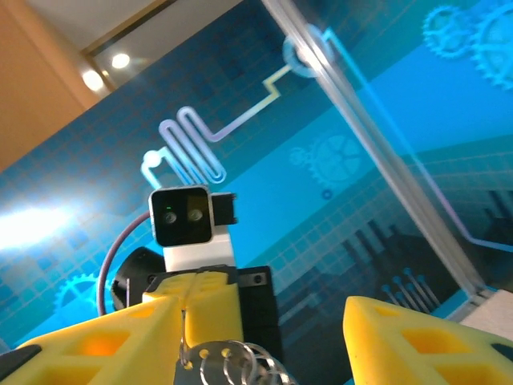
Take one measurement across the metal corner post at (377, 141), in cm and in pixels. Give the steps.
Real size ~ 5.1 cm
Endpoints: (366, 149), (384, 137)
Apparent size = sqrt((384 - 366)**2 + (149 - 137)**2) = 22 px
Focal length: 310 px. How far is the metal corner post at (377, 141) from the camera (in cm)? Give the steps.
Depth = focal length * real size / apparent size = 310 * 5.1 / 22 = 71.9 cm
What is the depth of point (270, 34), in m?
0.771
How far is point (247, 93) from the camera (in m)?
0.773
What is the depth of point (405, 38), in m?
0.539
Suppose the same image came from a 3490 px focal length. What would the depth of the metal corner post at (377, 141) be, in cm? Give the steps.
Depth = focal length * real size / apparent size = 3490 * 5.1 / 22 = 809.0 cm
